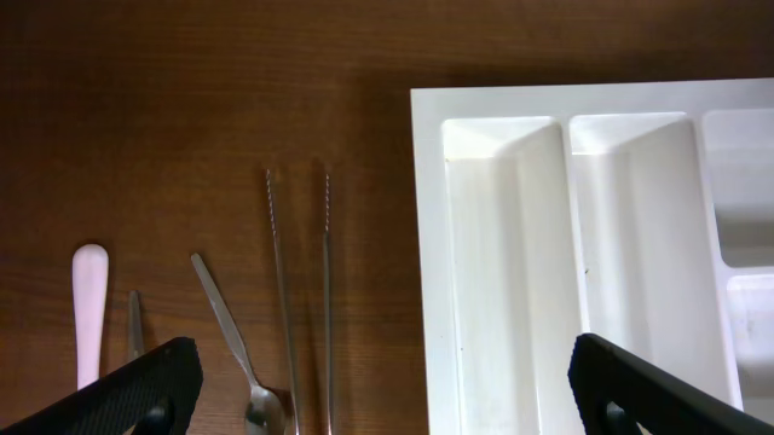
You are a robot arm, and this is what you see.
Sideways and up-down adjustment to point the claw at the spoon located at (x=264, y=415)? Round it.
0.08m left, then 0.16m down

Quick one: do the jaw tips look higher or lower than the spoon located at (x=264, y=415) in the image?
higher

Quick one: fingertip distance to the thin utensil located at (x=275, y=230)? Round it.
0.20m

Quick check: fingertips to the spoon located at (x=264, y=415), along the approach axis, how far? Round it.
0.10m

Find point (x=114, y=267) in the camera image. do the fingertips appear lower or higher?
lower

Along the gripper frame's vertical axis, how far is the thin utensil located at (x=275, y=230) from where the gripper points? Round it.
0.05m down

